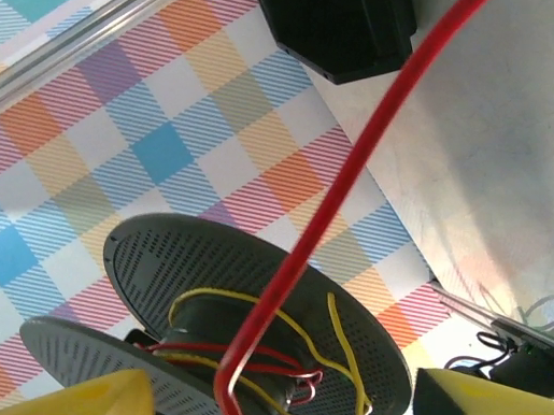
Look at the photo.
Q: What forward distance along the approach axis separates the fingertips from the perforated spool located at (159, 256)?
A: Still 13 cm.
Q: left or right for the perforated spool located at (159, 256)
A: Pretty sure it's left.
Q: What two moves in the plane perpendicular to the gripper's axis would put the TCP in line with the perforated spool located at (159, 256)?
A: You'd move 6 cm left and 4 cm down.
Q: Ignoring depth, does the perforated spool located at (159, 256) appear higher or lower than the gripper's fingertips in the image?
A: In the image, the perforated spool located at (159, 256) appears higher than the gripper's fingertips.
